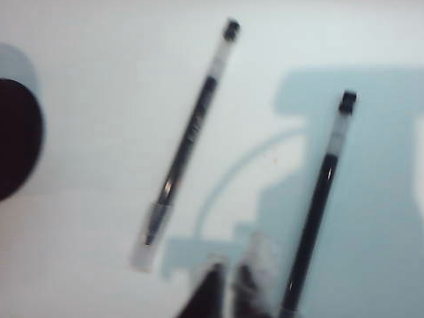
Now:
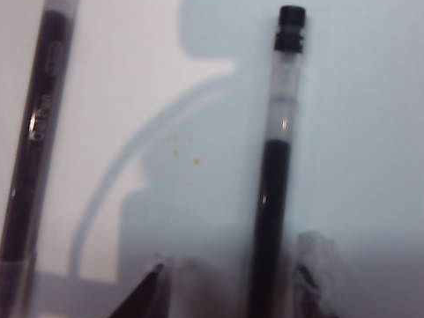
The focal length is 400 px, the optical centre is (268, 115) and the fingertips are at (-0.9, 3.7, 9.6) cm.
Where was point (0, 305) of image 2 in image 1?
[151, 229]
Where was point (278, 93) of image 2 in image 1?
[336, 132]
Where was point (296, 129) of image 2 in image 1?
[342, 152]
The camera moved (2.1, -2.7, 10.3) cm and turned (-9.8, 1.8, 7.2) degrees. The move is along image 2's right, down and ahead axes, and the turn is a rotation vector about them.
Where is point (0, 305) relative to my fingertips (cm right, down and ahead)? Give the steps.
Same point in image 1: (151, 229)
Lens distortion: small
With the camera's turn undone = (151, 229) rotated by (9.8, -1.8, -7.2) degrees = (152, 173)
Parallax in x = 152 - 0 = 152 px
Pixels from centre = 152 - 268 = -116 px
Depth = (focal length × move right - pixels from centre × move ahead) / parallax = (400 × 2.1 - (-116) × 10.3) / 152 = (840 - (-1194.8)) / 152 = 2034.8 / 152 = 13.4 cm
Right of the camera = (x - centre x) × depth / focal length = (0 - 268) × 13.4 / 400 = -9.0 cm
Down from the camera = (y - centre y) × depth / focal length = (305 - 115) × 13.4 / 400 = 6.4 cm
Offset = (right, down, depth) - fingertips = (-9.0, 6.4, 13.4) - (-0.9, 3.7, 9.6) = (-8.1, 2.7, 3.8) cm
Between the fingers? no
